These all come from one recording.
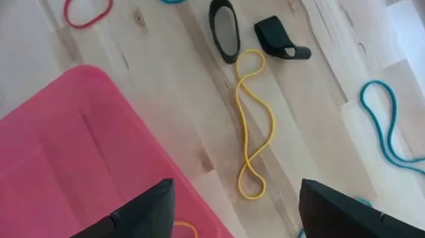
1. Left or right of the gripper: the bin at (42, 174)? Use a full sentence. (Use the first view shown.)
The bin at (42, 174) lies to the gripper's left.
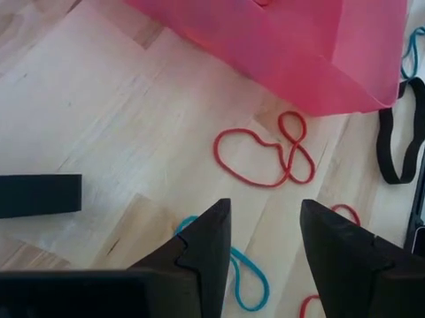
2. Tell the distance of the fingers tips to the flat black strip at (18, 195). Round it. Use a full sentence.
Distance from the claw tips to the flat black strip at (18, 195) is estimated at 11cm.
